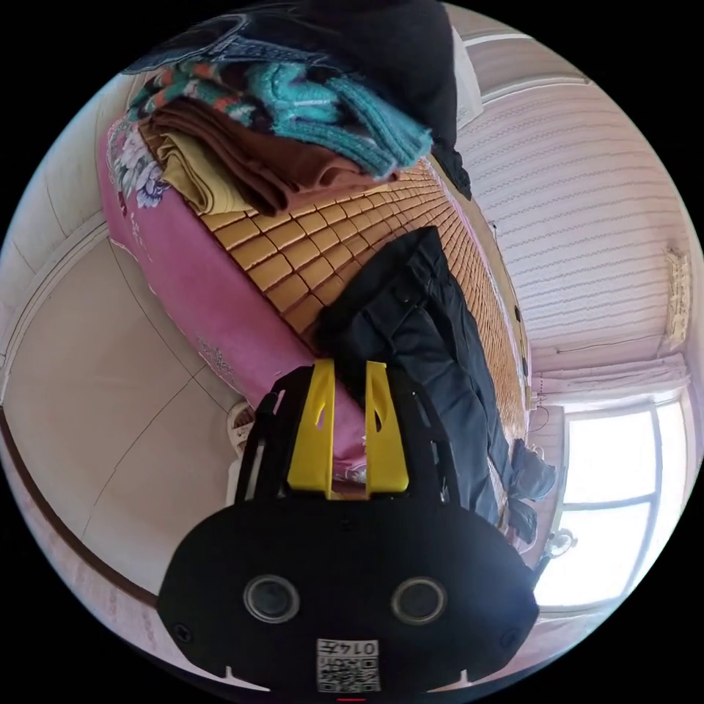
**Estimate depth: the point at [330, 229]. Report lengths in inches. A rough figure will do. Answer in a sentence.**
Looking through the camera, the point at [330, 229] is about 8 inches away.

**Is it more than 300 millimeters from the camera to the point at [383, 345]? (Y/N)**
N

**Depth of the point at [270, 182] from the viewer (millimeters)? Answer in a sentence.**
The z-distance from the camera to the point at [270, 182] is 105 millimeters.

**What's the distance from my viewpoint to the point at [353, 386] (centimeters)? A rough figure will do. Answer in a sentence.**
The depth of the point at [353, 386] is 19 centimeters.

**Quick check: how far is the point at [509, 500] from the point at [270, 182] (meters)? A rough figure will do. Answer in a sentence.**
The point at [270, 182] lies at a distance from the point at [509, 500] of about 1.35 meters.

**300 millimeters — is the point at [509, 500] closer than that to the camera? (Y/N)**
N

